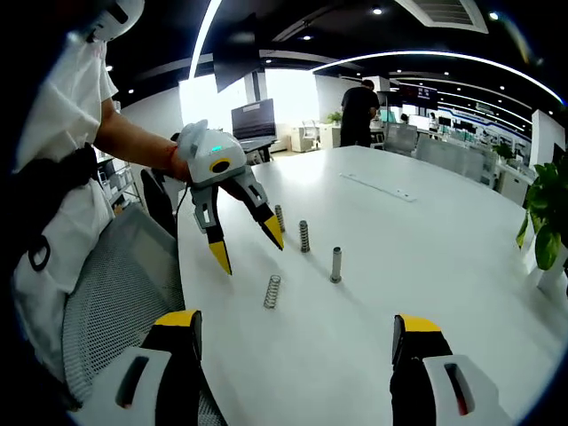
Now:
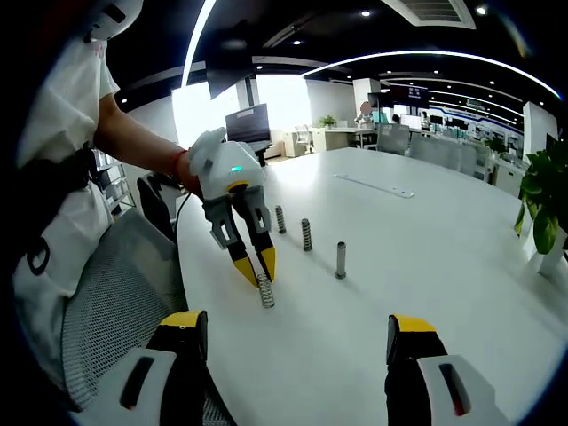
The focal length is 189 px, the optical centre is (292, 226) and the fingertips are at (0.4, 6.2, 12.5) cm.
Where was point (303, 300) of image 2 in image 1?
[298, 303]
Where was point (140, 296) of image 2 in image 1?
[139, 291]
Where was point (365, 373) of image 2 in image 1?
[361, 377]
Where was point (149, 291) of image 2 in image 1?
[148, 286]
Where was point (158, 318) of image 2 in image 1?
[156, 313]
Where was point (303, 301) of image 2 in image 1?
[297, 303]
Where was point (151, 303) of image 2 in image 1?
[150, 298]
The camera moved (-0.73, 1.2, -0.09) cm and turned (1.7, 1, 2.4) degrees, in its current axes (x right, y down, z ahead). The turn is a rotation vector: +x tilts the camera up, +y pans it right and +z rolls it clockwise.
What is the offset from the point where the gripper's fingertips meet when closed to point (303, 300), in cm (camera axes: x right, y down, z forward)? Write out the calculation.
Match in image 1: (298, 303)
Lens distortion: small
With the camera's turn undone = (298, 303) rotated by (-1.7, -1, -2.4) degrees = (298, 309)
Parallax in y = 309 − 300 = 9 px, too small to triangulate
Estimated depth ≈ 24.2 cm
Right of the camera ≈ 1.6 cm
Down from the camera ≈ 10.0 cm
Offset = (right, down, depth) − fingertips = (1.6, 10.0, 24.2) − (0.4, 6.2, 12.5) = (1.2, 3.8, 11.7) cm
Between the fingers? no
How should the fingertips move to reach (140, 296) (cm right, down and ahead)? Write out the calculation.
Match in image 1: (139, 291)
Lens distortion: too large to triangulate
Estimated depth ≈ 20.3 cm
Right of the camera ≈ -23.0 cm
Down from the camera ≈ 10.6 cm
Offset = (right, down, depth) − fingertips = (-23.0, 10.6, 20.3) − (0.4, 6.2, 12.5) = (-23.4, 4.4, 7.8) cm
Between the fingers? no
